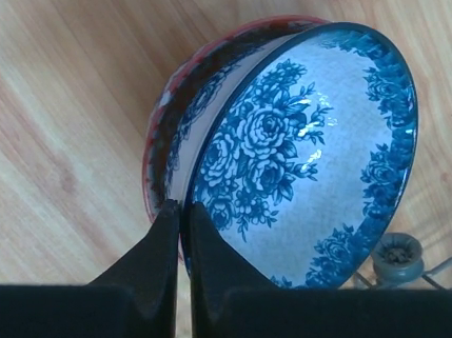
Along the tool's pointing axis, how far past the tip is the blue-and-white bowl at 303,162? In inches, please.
About 1.7 inches
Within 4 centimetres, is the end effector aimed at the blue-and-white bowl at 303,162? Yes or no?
No
